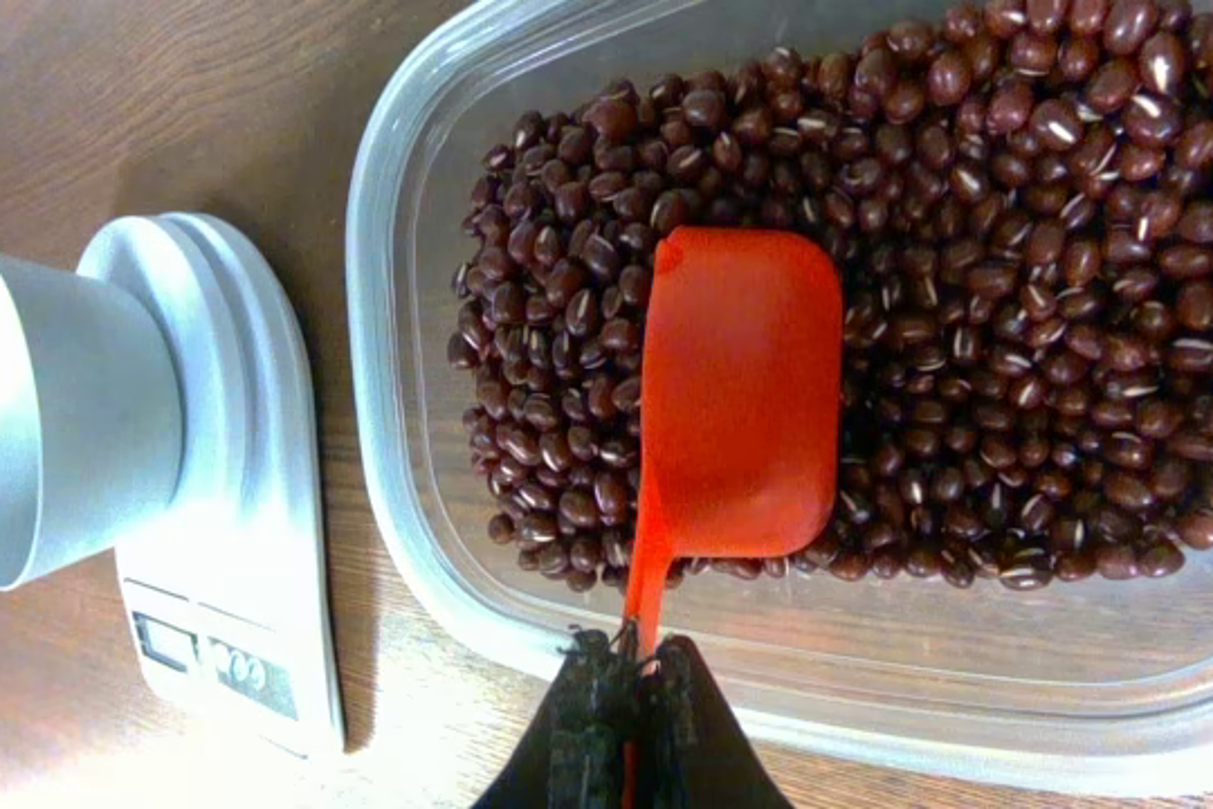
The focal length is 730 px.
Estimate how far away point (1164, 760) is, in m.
0.078
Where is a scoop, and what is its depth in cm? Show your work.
Position in the image: (746, 304)
Opposite edges: (641, 439), (834, 453)
Apparent size = sqrt((834 - 641)**2 + (453 - 439)**2) = 194 px
Actual size ~ 2.9 cm
Distance = focal length * actual size / apparent size = 730 * 2.9 / 194 = 10.9 cm
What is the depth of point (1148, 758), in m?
0.079
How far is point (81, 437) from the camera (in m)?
0.231
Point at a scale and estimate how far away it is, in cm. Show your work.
Position in the image: (221, 562)
Opposite edges: (179, 215), (248, 727)
Apparent size = sqrt((248 - 179)**2 + (727 - 215)**2) = 517 px
Actual size ~ 21.1 cm
Distance = focal length * actual size / apparent size = 730 * 21.1 / 517 = 29.8 cm
